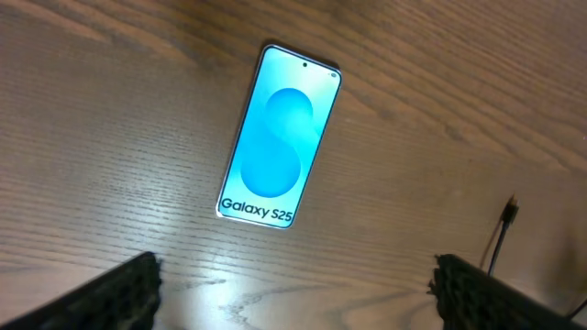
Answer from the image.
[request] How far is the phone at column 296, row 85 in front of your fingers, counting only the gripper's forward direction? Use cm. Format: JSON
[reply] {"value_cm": 17.5}
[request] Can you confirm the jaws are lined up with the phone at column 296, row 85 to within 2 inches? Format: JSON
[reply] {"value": true}
